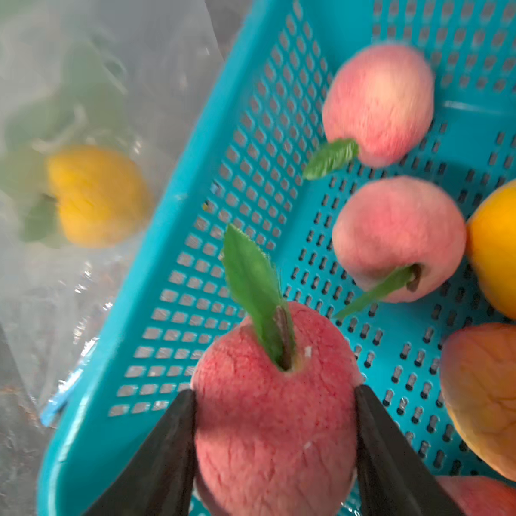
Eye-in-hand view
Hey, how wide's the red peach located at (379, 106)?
~0.067 m.
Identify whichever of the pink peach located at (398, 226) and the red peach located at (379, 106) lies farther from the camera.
The red peach.
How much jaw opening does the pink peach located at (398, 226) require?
~0.065 m.
